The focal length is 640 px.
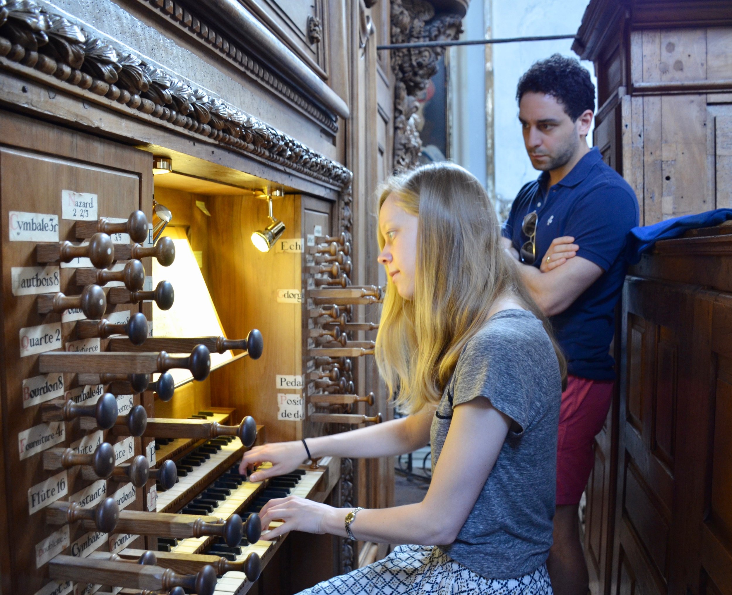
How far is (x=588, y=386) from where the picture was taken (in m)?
2.10

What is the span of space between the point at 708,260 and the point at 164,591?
1.36 m

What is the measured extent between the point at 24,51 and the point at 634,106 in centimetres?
247

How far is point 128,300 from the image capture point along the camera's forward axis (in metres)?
0.98

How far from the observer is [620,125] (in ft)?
8.80

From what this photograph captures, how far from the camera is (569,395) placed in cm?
211

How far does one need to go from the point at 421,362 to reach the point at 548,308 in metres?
0.69

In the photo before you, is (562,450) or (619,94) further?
(619,94)

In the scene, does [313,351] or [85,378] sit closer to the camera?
[85,378]

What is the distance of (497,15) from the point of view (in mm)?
6953

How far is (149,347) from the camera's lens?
96cm

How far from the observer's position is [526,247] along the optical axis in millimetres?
2350

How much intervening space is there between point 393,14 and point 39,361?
3.59 metres

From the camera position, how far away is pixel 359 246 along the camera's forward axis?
2.67 meters

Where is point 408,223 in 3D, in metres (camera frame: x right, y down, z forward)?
(0.10, -0.17, 1.49)

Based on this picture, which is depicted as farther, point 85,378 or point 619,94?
point 619,94

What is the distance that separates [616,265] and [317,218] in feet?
3.39

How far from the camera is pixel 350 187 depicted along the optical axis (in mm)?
2496

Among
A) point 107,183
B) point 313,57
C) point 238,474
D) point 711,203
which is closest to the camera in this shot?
point 107,183

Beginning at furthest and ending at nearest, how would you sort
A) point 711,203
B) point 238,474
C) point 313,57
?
point 711,203 > point 313,57 > point 238,474

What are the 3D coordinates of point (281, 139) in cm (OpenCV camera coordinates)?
(-22, -41, 167)

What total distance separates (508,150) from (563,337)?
17.4ft

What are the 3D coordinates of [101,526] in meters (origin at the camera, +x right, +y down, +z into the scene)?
(-0.35, 0.30, 0.84)
